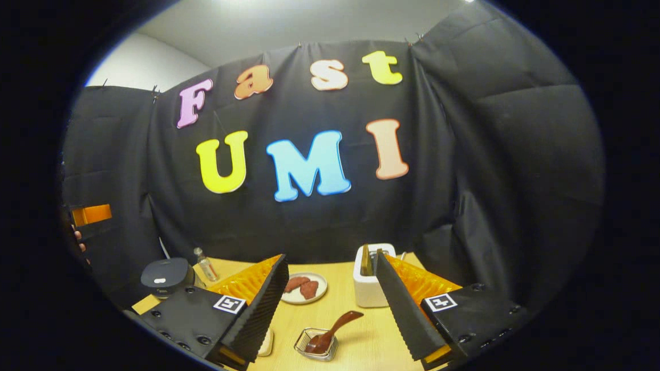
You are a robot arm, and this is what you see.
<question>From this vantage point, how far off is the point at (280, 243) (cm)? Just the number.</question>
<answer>81.2</answer>
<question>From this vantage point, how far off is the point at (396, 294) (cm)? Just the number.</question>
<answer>8.8</answer>
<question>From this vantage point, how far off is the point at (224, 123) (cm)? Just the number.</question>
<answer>75.7</answer>
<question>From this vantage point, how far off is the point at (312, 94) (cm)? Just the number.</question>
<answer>74.0</answer>
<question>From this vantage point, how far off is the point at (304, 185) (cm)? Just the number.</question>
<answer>77.4</answer>
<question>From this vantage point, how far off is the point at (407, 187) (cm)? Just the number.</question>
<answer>78.9</answer>
